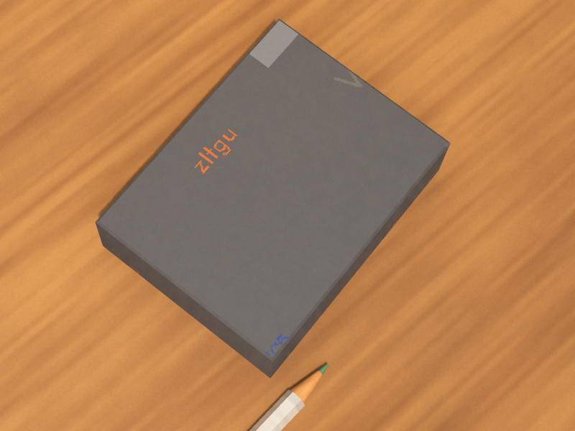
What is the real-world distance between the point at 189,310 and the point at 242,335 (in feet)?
0.093

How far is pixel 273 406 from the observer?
1.262 ft

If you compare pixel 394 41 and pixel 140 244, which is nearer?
pixel 140 244

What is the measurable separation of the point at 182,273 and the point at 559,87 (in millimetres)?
150

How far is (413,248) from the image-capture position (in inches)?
16.05

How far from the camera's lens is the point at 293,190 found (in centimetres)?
38.5

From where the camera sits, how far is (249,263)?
0.377 metres

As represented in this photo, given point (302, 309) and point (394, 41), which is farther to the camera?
point (394, 41)

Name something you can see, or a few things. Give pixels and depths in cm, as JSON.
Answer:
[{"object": "box", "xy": [272, 195], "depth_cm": 38.4}]

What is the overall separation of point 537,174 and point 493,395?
78 millimetres

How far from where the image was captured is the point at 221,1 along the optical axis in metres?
0.435

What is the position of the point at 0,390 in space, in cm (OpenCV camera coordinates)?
(-8.9, 5.4, 38.7)

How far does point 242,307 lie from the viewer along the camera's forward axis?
1.222 feet

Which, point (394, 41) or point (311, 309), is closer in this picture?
point (311, 309)

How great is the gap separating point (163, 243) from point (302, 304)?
0.046 meters

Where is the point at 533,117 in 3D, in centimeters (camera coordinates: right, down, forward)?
(8.4, -3.3, 42.5)

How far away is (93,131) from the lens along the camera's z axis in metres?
0.416

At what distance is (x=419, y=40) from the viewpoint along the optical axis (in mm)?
433
